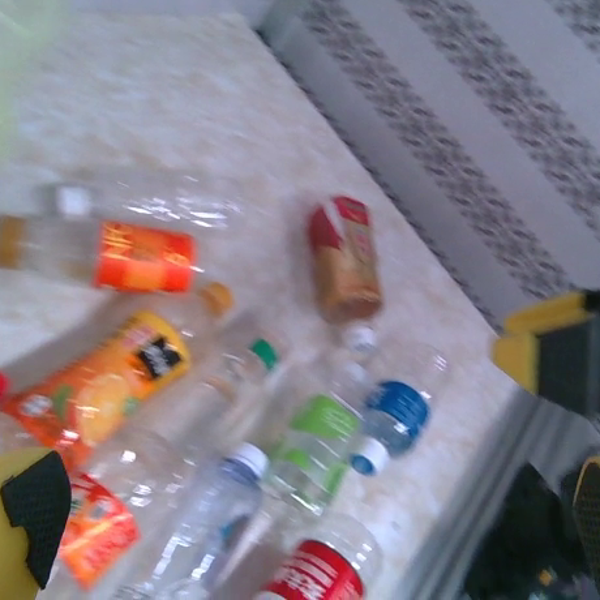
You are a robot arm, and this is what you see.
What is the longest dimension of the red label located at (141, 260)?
About 7.2 cm, I think.
